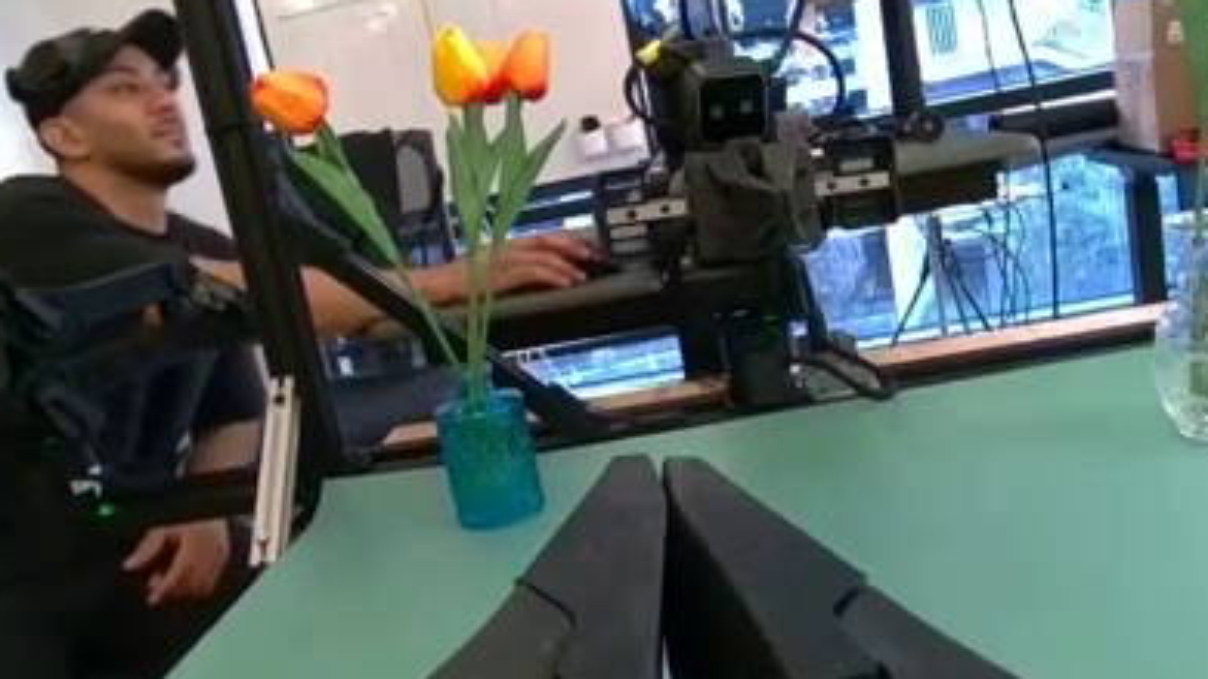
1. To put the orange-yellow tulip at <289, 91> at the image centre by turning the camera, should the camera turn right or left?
left
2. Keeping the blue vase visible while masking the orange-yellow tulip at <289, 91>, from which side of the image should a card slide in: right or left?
left
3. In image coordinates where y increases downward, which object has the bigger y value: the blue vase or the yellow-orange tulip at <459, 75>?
the blue vase
